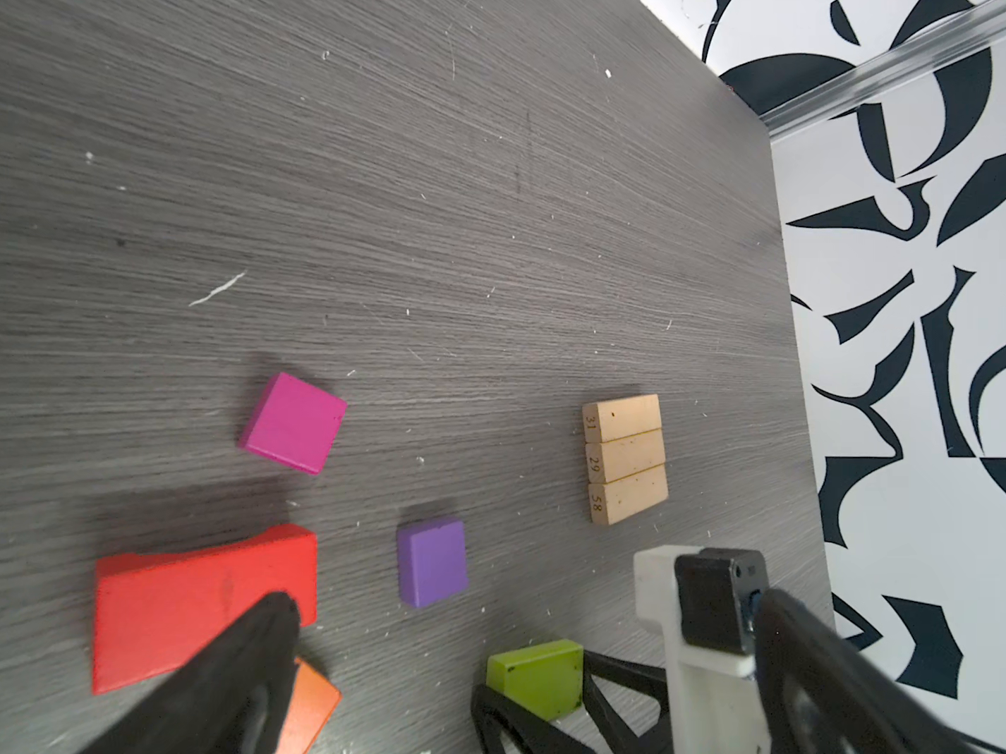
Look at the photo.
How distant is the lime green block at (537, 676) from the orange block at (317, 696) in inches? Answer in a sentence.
The Euclidean distance from the orange block at (317, 696) to the lime green block at (537, 676) measures 4.4 in.
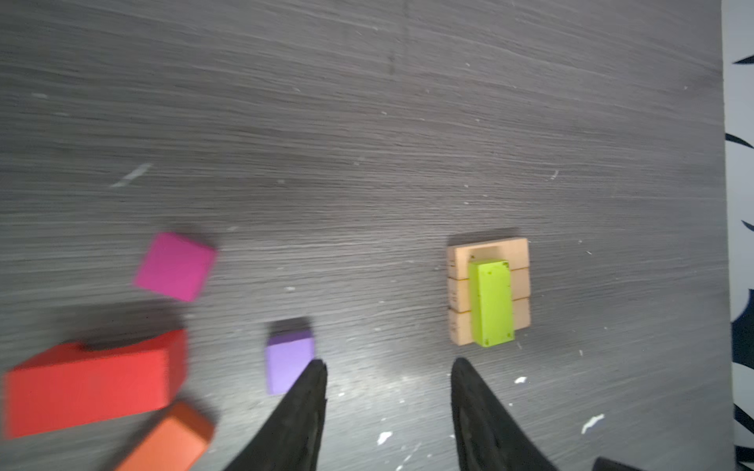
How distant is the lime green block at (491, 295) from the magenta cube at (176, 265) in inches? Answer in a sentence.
The Euclidean distance from the magenta cube at (176, 265) to the lime green block at (491, 295) measures 8.3 in.
